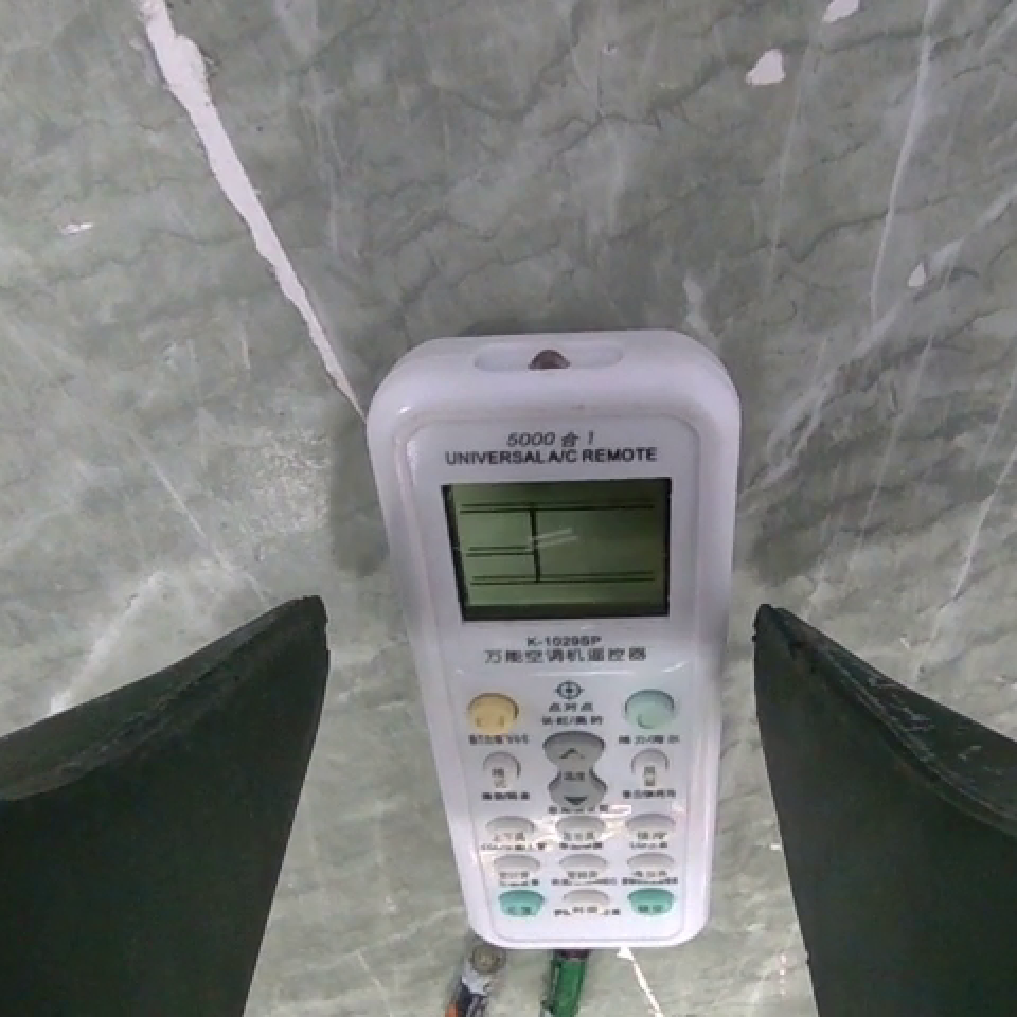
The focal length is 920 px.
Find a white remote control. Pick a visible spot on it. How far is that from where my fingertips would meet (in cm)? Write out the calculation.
Where the fingertips would meet: at (536, 622), depth ≈ 14.9 cm
White remote control: at (554, 439), depth ≈ 11.8 cm
Ahead = object depth - fingertip depth = 11.8 - 14.9 = -3.1 cm
Right of the fingertips ≈ 0.4 cm
Down from the fingertips ≈ -2.7 cm
Straight-line distance = √(ahead² + right² + down²) = √((-3.1)² + 0.4² + (-2.7)²) = 4.1 cm
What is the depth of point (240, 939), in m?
0.113
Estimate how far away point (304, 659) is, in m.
0.137
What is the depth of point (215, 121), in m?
0.117
